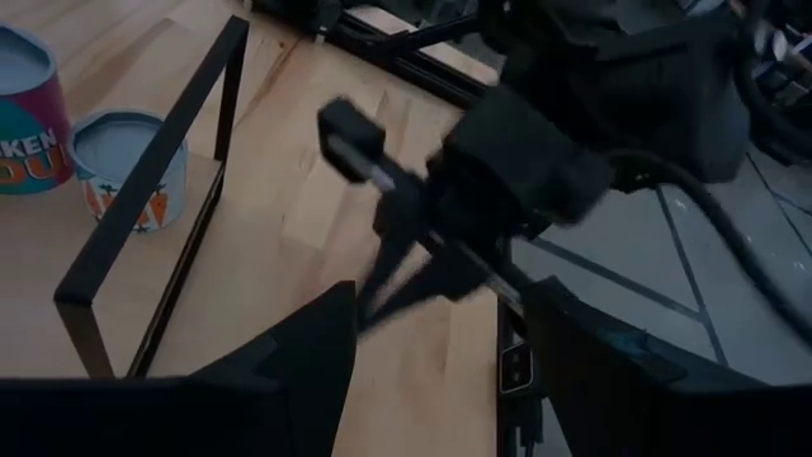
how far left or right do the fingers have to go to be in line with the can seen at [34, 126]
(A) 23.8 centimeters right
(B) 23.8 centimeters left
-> B
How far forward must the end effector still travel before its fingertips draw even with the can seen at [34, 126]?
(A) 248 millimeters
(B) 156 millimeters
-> B
